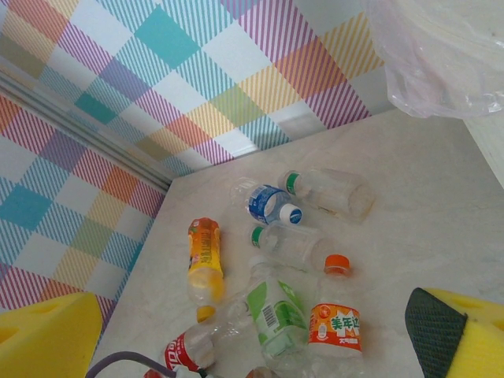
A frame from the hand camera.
Q1. Measured from the gripper's fingertips, which is farther: the blue-label bottle at column 264, row 203 or the green-label bottle at column 272, row 315?
A1. The blue-label bottle.

Q2. Does a 0.7 meters forward stroke of the gripper carry the fingertips past the plastic bottles at column 287, row 244?
A2. Yep.

Q3. Looking across the image horizontally, which side of the gripper fingers is the plastic bottles at column 287, row 244 on?
A3. Right.

